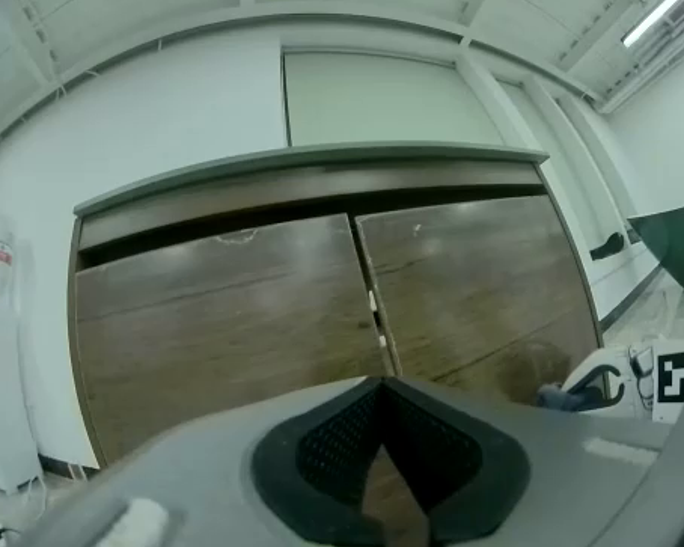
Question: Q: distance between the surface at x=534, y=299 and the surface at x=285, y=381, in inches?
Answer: About 12.5 inches.

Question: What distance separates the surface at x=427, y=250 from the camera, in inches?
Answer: 9.4 inches from the camera.

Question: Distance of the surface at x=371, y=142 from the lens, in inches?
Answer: 10.2 inches from the camera.

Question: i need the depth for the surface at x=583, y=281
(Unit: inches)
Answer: The depth is 9.9 inches.

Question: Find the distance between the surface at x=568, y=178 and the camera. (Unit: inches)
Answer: About 50.6 inches from the camera.

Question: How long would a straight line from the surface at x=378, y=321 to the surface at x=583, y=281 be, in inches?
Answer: I'd say 14.2 inches.

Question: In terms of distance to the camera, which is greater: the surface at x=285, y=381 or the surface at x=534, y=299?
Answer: The surface at x=534, y=299 is more distant.

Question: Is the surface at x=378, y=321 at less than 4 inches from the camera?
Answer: no

